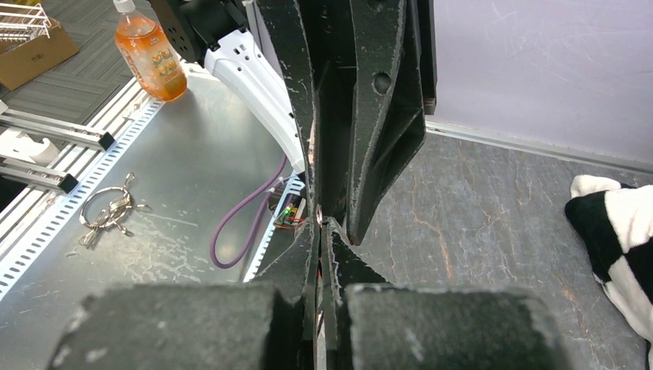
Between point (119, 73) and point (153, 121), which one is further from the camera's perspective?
point (119, 73)

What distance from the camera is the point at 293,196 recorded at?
58.3 cm

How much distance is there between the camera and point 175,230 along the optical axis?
54.8 centimetres

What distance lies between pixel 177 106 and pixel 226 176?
23.2cm

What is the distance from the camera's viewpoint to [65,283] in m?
0.502

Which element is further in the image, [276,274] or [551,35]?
[551,35]

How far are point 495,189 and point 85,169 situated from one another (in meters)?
0.756

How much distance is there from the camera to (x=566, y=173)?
1.965 feet

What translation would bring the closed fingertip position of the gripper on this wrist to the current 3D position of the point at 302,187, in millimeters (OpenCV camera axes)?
(-39, -14, 443)

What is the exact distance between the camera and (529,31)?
1.766ft

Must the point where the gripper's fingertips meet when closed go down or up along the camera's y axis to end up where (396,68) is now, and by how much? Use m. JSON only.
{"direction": "up", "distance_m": 0.064}

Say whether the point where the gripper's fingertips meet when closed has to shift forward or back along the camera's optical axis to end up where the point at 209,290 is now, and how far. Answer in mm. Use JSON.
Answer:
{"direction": "back", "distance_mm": 115}

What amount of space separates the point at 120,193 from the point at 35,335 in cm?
23.8

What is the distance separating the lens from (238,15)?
1.374 ft

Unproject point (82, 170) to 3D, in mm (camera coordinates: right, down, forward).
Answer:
(-459, -29, 624)

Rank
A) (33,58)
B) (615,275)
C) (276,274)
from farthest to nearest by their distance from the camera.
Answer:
(33,58), (615,275), (276,274)

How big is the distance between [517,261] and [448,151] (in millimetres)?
230

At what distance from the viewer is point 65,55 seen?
2133mm

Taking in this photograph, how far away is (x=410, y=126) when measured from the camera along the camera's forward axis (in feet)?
0.616

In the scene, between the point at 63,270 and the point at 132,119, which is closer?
the point at 63,270

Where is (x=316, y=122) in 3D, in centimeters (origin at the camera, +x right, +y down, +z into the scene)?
(-0.4, -3.1, 16.1)

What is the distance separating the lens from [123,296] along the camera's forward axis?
0.109 feet

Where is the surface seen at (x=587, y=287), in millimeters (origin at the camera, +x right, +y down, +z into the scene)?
(385, 148, 485)

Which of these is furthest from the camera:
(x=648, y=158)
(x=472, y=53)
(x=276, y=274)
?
(x=648, y=158)

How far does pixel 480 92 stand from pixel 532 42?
12.3 centimetres

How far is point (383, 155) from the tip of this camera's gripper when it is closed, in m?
0.049

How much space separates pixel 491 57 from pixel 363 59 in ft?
1.855
